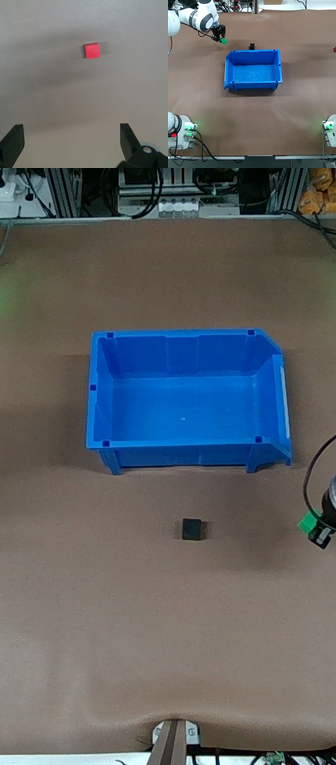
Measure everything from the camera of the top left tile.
How far should you strafe to line up with the red cube seen at (92, 50)?
3.7 cm right.
By how much should the gripper move forward to bring its tips level with the red cube seen at (92, 50)?
~27.6 cm.
